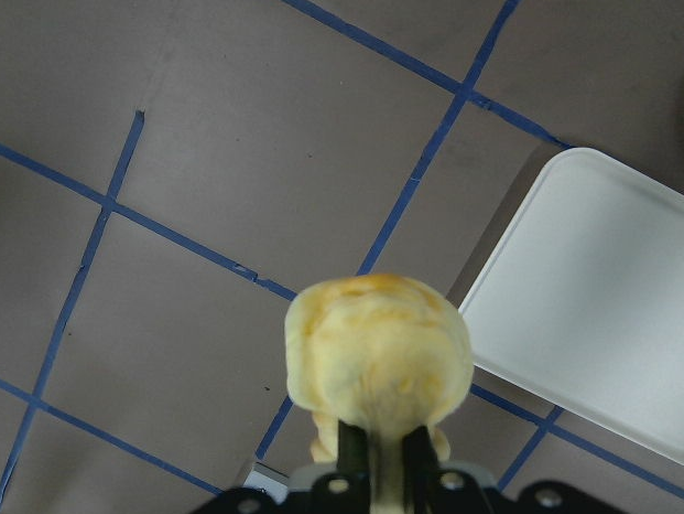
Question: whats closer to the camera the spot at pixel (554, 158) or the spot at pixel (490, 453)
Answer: The spot at pixel (554, 158)

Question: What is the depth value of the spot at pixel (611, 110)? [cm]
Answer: 42.7cm

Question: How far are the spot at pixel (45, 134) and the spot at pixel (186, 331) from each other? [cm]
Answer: 22.6cm

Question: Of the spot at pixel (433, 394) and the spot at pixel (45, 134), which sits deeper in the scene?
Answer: The spot at pixel (45, 134)

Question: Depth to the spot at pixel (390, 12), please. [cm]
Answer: 42.3cm

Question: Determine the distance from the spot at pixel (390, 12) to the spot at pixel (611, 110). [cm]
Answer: 20.2cm

